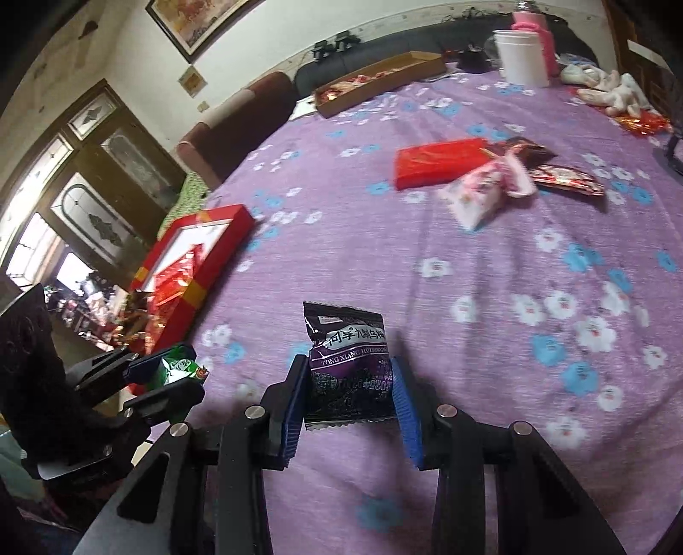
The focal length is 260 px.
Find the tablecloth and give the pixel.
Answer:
(490, 265)

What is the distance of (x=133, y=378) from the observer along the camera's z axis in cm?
13.1

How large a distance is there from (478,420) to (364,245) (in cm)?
15.2

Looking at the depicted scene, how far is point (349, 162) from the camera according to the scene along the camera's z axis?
0.976 feet

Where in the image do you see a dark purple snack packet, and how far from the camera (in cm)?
[348, 366], 11.1 cm

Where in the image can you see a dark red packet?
(567, 177)

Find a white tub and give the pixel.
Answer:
(520,58)

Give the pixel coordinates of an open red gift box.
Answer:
(200, 255)

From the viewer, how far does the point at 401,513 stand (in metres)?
0.10

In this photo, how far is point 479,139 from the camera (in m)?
0.20

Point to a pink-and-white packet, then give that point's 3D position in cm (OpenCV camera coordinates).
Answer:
(477, 198), at (9.3, -6.9, 16.4)

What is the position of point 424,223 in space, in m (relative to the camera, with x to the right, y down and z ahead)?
(0.060, -0.055, 0.194)

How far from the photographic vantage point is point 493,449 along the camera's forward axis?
60 mm

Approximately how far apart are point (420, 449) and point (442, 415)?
0.58 inches

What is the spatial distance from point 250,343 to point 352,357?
0.409 ft

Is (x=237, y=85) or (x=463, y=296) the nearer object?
(x=463, y=296)

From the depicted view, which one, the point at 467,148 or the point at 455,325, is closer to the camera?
the point at 455,325

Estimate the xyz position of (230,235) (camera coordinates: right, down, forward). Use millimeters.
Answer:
(-138, -69, 283)

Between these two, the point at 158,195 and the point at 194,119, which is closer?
the point at 194,119

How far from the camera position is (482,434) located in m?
0.07

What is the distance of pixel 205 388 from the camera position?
19.9 centimetres

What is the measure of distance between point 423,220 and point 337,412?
0.513 feet

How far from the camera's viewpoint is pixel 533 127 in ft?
0.65
